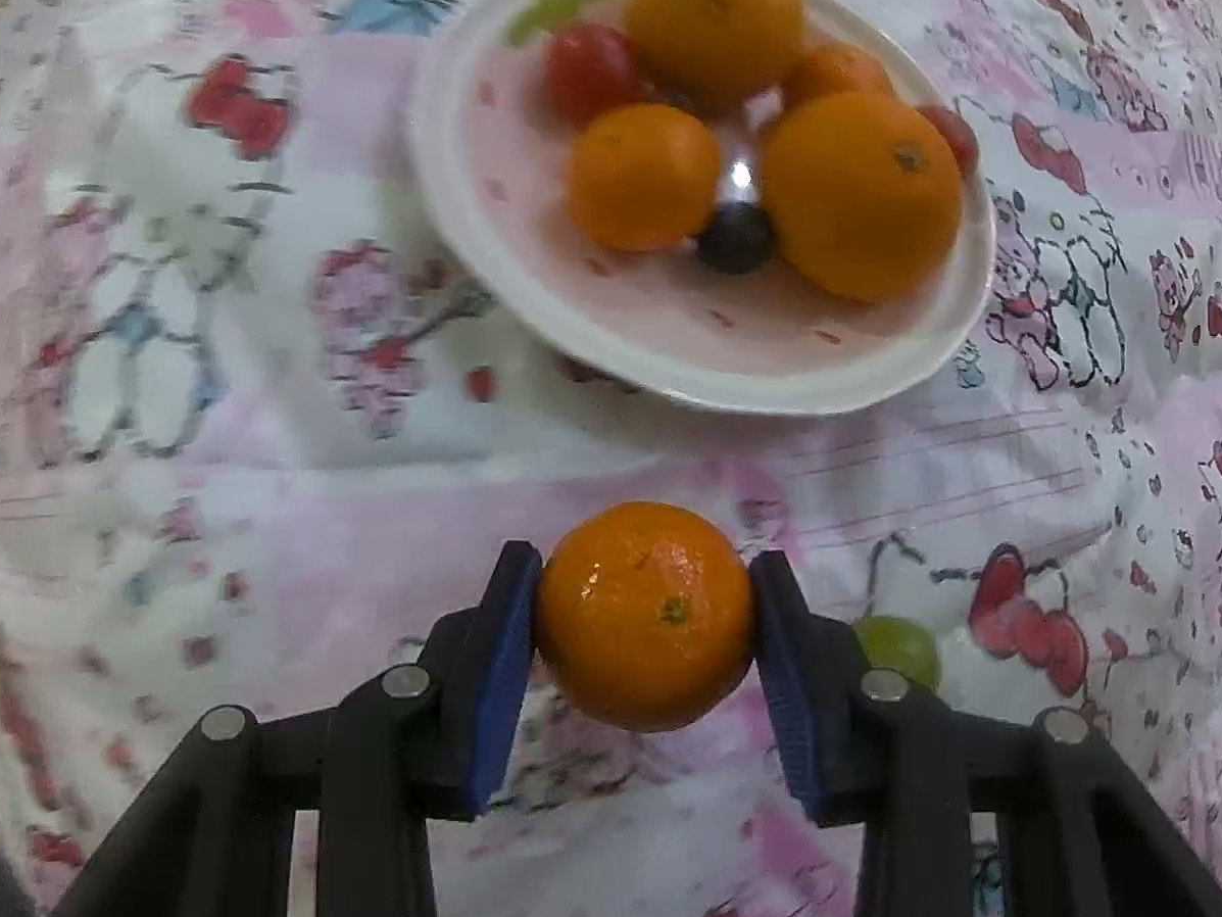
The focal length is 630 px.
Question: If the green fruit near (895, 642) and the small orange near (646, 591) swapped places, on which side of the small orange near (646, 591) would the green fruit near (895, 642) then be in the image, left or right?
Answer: Left

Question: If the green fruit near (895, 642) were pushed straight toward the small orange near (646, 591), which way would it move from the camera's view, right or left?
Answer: Left

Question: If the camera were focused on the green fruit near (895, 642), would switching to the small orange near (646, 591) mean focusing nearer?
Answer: Yes

